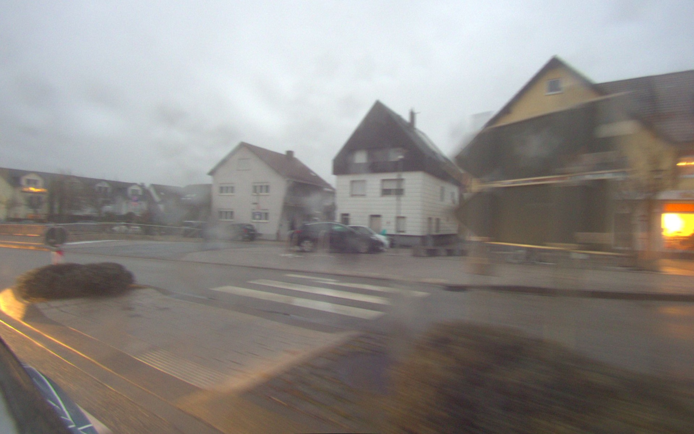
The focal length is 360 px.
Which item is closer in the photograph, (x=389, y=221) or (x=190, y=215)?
(x=389, y=221)

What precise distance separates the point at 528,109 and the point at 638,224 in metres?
1.06

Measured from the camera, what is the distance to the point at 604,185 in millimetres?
2201

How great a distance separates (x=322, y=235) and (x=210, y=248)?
212 inches

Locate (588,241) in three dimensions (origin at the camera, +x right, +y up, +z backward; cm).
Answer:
(153, -16, -223)

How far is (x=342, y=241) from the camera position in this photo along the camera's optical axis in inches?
652

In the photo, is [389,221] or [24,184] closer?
[389,221]

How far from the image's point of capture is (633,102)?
2062 millimetres

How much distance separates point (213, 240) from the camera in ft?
116

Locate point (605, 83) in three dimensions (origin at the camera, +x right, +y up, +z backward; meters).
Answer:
(1.58, 0.77, -2.16)

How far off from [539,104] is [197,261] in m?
11.8

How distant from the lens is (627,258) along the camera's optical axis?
202 cm

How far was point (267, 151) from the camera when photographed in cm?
4214

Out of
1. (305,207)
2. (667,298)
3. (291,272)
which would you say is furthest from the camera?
(305,207)

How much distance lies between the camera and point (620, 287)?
24.8 feet

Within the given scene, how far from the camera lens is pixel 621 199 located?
6.91 feet

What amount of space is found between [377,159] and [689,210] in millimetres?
20739

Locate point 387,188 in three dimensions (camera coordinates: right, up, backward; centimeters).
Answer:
(405, 238, -3195)

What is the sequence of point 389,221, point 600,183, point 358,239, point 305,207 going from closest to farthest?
point 600,183 < point 358,239 < point 389,221 < point 305,207

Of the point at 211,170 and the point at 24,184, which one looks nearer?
the point at 211,170

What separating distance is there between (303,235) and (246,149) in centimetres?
2524

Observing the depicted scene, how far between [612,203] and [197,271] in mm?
9904

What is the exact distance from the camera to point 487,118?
2938mm
